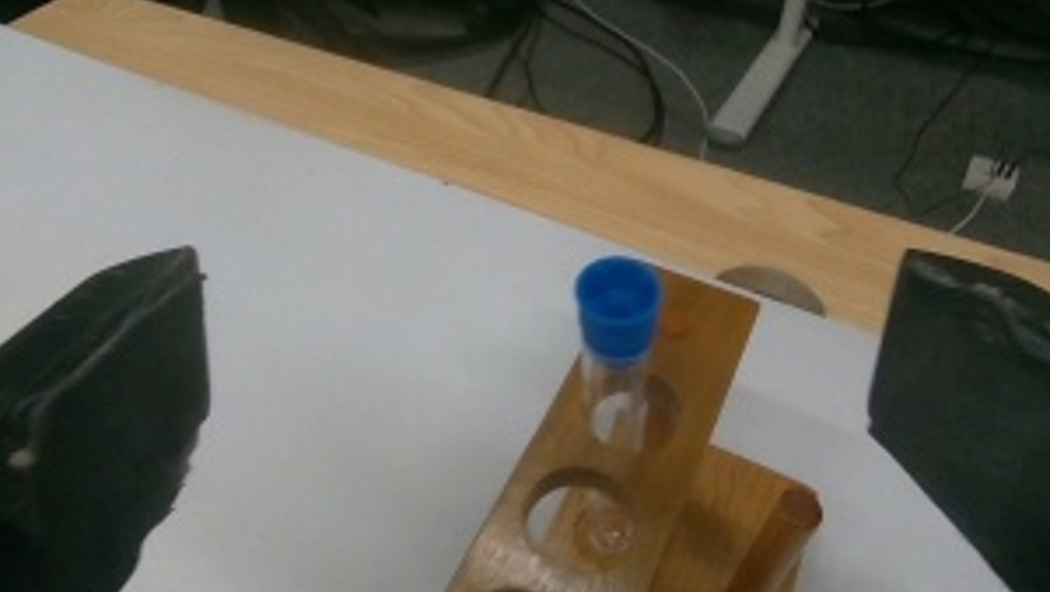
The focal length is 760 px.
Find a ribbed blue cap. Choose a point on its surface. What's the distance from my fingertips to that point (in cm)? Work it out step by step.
Where the fingertips would meet: at (521, 288), depth ≈ 11.2 cm
Ribbed blue cap: at (617, 288), depth ≈ 14.7 cm
Ahead = object depth − fingertip depth = 14.7 − 11.2 = 3.5 cm
Right of the fingertips ≈ 2.1 cm
Down from the fingertips ≈ 0.2 cm
Straight-line distance = √(ahead² + right² + down²) = √(3.5² + 2.1² + 0.2²) = 4.1 cm
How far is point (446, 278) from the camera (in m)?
0.323
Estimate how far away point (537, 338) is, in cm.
29.7
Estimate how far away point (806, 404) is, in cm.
26.9
